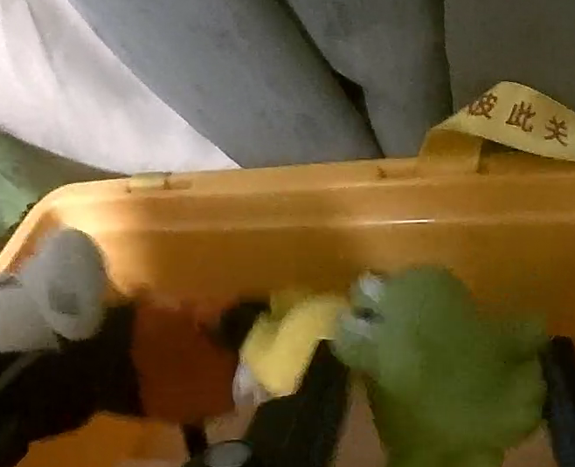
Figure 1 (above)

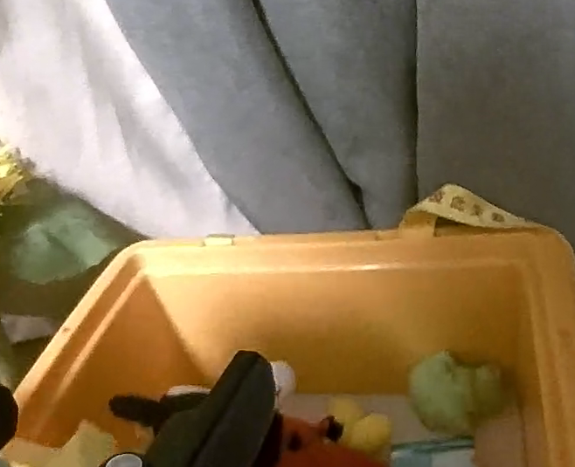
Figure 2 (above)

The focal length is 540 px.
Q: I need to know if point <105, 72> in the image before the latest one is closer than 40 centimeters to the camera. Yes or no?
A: yes
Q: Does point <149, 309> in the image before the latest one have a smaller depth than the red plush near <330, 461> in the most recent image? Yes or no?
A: yes
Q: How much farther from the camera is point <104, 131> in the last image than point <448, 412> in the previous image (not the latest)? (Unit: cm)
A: 32.5 centimeters
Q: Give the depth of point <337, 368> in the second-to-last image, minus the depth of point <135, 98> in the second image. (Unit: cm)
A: -32.6 centimeters
